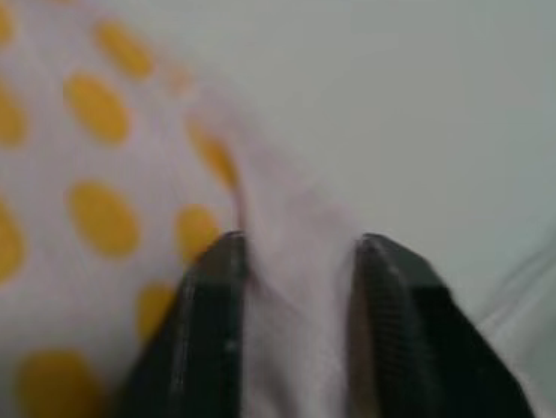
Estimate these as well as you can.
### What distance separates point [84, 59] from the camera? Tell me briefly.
Depth: 0.113m.

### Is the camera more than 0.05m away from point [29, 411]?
Yes

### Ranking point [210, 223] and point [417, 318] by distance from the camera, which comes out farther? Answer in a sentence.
Point [210, 223] is more distant.

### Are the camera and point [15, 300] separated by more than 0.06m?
Yes

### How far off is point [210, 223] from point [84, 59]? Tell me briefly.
0.040m

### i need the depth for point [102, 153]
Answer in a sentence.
That's 0.103m.

